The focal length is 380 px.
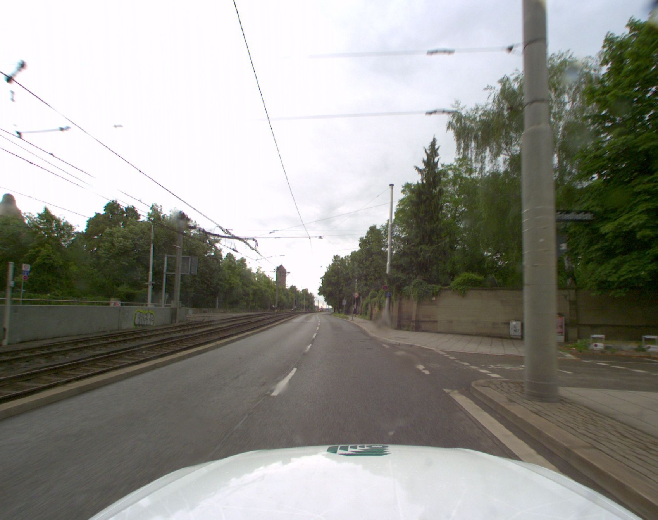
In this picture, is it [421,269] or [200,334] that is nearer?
[200,334]

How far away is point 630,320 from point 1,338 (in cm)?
2758

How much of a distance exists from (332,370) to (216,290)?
6032 cm

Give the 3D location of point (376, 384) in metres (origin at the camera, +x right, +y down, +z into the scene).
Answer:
(0.94, 2.40, 7.08)

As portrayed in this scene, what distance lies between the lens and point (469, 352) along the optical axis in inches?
502

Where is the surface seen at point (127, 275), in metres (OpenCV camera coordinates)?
(-24.18, 2.12, 47.25)

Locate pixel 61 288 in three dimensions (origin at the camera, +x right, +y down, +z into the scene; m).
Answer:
(-28.90, 3.27, 42.71)

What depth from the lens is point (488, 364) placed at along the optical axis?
977cm

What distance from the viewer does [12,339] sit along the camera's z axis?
559 inches

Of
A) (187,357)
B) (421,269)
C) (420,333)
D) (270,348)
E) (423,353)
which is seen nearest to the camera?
(187,357)

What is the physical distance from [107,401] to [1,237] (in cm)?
4721

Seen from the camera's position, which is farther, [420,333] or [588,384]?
[420,333]

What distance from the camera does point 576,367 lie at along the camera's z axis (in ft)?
30.3

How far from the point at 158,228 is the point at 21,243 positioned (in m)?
14.1

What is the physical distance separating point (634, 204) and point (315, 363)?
15.1 metres

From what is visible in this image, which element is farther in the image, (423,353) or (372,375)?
(423,353)

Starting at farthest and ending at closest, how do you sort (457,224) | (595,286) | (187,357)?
(457,224) > (595,286) > (187,357)

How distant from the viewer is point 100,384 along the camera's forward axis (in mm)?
7358

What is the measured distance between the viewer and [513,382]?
634 cm

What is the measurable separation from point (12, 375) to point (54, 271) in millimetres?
40643

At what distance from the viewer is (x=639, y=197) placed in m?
14.7

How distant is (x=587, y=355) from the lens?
42.5 ft

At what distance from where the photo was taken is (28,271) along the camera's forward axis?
37.1 m
